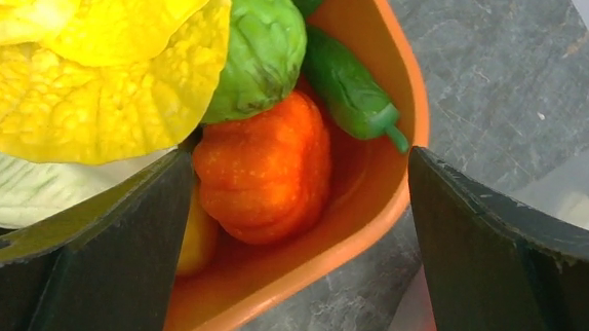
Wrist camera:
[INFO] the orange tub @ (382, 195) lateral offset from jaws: 0.04 meters right
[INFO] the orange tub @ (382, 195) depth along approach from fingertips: 0.02 meters
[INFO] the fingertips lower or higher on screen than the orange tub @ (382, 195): higher
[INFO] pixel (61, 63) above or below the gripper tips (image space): above
